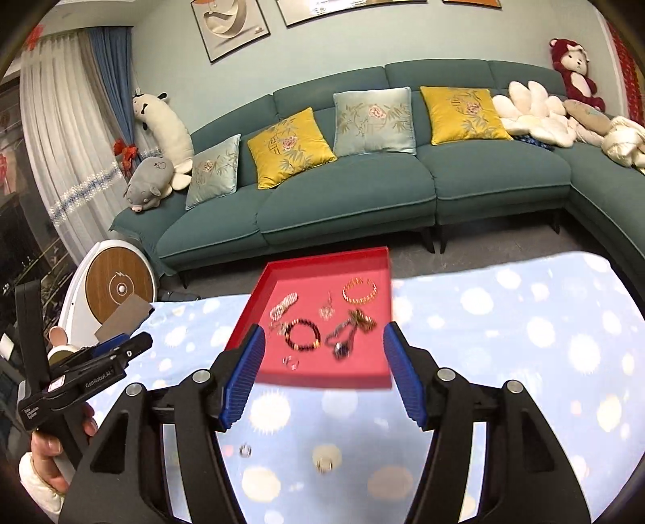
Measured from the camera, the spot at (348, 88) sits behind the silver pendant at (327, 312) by 76.7 cm.
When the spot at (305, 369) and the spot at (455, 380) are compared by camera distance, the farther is the spot at (305, 369).
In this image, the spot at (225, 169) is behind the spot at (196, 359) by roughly 87.5 cm.
